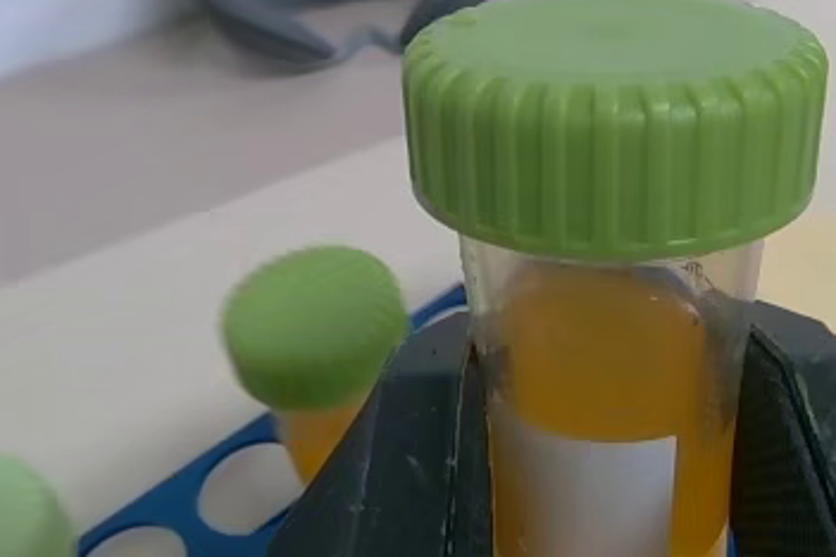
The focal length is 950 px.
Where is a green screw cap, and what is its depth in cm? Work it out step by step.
Pixel: (315, 322)
Opposite edges: (229, 357), (403, 299)
Span in pixels = √((403 - 229)² + (357 - 299)²) = 183 px
Actual span ≈ 3.5 cm
Distance = focal length · actual span / span in pixels = 950 · 3.5 / 183 = 18.2 cm
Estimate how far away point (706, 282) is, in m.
0.07
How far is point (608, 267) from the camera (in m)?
0.07
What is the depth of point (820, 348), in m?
0.08
